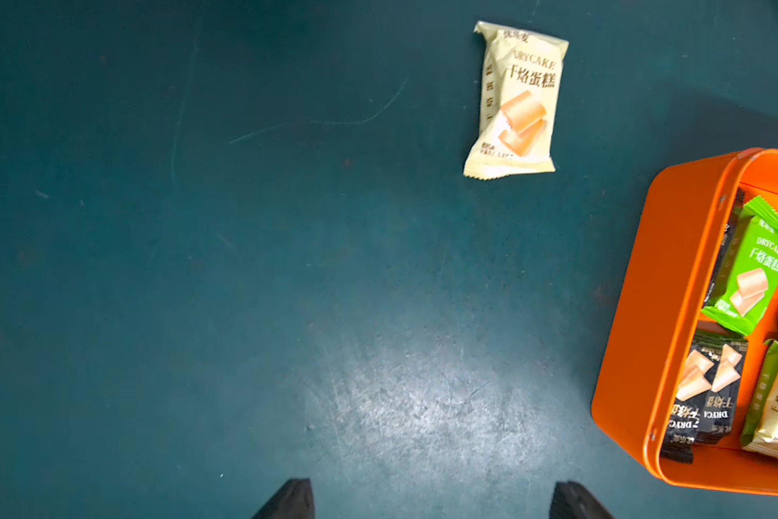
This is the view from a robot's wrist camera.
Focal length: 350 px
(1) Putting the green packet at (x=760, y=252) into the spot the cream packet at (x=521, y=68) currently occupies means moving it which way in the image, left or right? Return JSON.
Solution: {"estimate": "left"}
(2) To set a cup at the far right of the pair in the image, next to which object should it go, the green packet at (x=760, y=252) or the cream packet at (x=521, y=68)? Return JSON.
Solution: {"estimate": "the green packet"}
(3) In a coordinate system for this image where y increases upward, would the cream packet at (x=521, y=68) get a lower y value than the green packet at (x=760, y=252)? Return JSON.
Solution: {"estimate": "no"}
